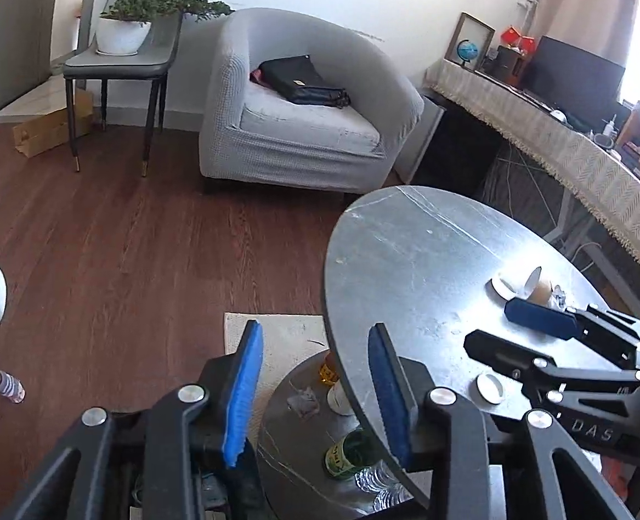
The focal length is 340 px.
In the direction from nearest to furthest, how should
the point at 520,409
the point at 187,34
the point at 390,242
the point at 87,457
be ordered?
the point at 87,457 → the point at 520,409 → the point at 390,242 → the point at 187,34

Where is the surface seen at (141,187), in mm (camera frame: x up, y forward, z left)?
(261, 1091, 652)

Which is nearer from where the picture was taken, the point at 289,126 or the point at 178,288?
the point at 178,288

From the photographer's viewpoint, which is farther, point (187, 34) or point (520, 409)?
point (187, 34)

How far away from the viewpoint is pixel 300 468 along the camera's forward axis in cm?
48.6

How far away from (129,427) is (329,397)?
566 millimetres

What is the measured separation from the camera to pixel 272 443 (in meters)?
0.51

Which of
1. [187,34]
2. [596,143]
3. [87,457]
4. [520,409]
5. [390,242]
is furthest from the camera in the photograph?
[187,34]

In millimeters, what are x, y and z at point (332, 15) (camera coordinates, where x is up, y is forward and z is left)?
(1122, 1256, -63)

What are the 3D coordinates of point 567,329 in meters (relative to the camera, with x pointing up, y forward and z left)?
(-0.047, 0.174, -0.163)

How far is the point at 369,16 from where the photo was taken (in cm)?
128.0

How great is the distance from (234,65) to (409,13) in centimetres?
108.2

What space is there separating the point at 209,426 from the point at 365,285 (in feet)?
0.68

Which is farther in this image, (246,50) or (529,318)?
(246,50)

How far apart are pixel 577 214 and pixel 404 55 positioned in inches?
44.37

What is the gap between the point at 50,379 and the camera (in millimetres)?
528

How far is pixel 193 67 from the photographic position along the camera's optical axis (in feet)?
4.21

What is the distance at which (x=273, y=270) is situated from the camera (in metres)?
1.00

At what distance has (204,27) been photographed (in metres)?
1.15

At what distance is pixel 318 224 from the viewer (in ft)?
4.05

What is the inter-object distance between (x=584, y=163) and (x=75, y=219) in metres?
1.66

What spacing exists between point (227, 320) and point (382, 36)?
1.46 meters

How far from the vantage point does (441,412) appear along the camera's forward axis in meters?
0.08
